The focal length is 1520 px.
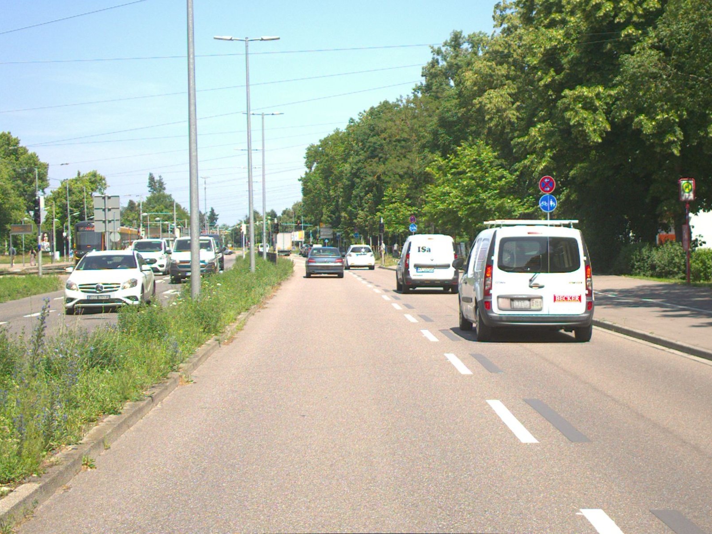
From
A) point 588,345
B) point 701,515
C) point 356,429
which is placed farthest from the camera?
point 588,345

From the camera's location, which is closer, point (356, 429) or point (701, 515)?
point (701, 515)

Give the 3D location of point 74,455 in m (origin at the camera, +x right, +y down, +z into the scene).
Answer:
(-1.87, 1.24, 10.16)

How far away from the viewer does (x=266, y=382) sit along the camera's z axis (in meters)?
16.6

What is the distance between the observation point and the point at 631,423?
12840mm

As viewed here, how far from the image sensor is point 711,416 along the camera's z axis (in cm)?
1334

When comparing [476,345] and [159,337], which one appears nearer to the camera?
[159,337]

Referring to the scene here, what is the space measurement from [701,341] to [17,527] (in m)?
15.0

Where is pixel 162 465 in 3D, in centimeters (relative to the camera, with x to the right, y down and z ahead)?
(-133, 136, 1048)

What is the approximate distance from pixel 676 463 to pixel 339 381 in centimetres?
660

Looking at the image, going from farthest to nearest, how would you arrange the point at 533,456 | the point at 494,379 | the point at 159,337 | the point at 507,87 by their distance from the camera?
the point at 507,87 → the point at 159,337 → the point at 494,379 → the point at 533,456

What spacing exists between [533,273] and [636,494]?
1287 cm

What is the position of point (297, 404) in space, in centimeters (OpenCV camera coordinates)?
(-55, 129, 1440)

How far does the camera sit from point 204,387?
16.0 m

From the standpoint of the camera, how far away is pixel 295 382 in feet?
53.9

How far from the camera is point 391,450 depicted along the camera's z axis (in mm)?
11110

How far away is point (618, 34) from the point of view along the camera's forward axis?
184 ft

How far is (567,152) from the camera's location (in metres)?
58.8

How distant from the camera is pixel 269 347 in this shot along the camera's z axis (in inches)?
856

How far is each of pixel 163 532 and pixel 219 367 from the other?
10331mm

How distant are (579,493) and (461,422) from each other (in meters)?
3.57

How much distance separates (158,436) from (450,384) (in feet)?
16.2
